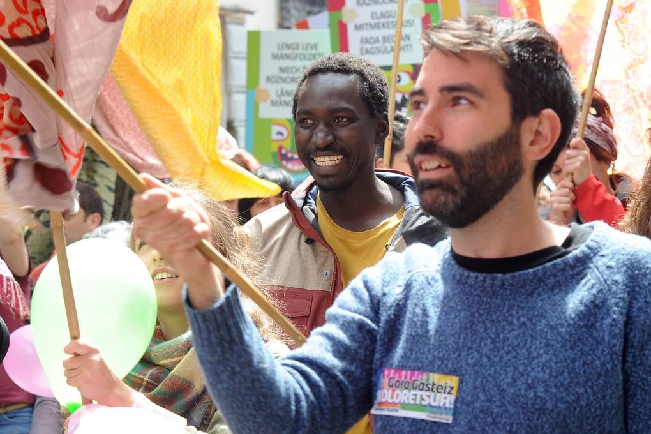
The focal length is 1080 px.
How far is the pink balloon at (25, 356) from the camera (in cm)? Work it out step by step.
Endpoints: (24, 325), (48, 397)
Actual size ≈ 20.7 cm
Size in pixels = √((48 − 24)² + (397 − 325)²) = 76 px
Distance from the camera = focal length × actual size ÷ size in pixels = 1080 × 20.7 ÷ 76 = 294.2 cm
